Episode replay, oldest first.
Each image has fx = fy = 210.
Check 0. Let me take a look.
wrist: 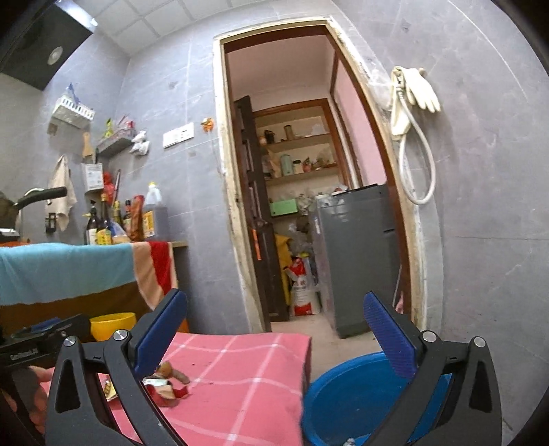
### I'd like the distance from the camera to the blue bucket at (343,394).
0.32 meters

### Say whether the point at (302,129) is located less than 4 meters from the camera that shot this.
yes

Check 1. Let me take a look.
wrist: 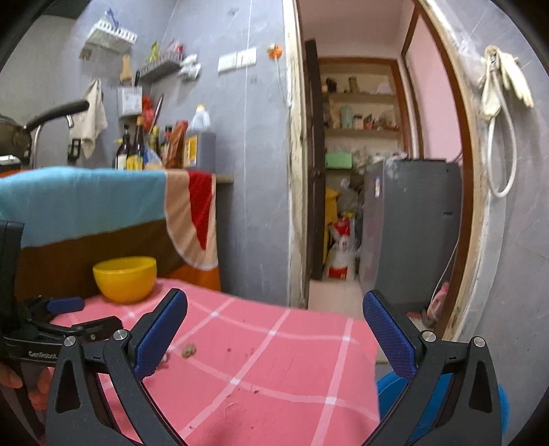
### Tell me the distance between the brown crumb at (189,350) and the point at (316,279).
1.43 meters

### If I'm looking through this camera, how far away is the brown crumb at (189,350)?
0.23 meters

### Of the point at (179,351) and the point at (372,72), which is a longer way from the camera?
the point at (372,72)

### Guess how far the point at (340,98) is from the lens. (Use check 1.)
1.67 meters

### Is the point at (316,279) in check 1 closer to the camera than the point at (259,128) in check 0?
yes

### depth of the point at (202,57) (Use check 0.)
0.88 meters

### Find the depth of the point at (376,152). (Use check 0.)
1.28 meters

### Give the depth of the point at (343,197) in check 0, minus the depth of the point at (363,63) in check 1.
-0.33 meters

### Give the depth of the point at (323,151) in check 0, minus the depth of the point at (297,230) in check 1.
1.38 meters

